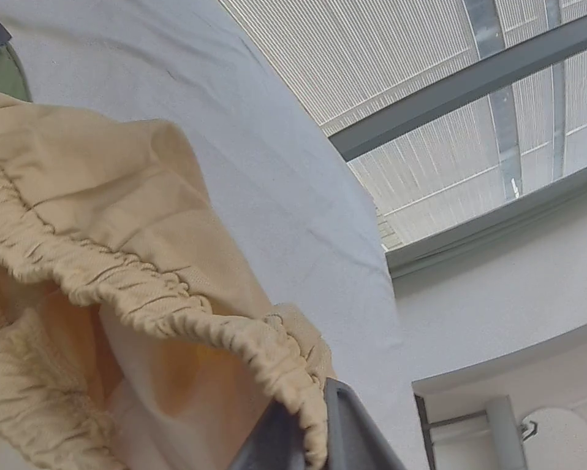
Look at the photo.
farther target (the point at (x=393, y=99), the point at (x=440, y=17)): The point at (x=393, y=99)
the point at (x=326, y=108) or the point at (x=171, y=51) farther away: The point at (x=326, y=108)
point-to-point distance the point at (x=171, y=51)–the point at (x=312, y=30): 78.1 cm
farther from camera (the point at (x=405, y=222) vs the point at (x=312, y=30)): The point at (x=405, y=222)
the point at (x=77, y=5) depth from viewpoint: 36.4 cm
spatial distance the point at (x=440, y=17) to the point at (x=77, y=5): 130.8 cm
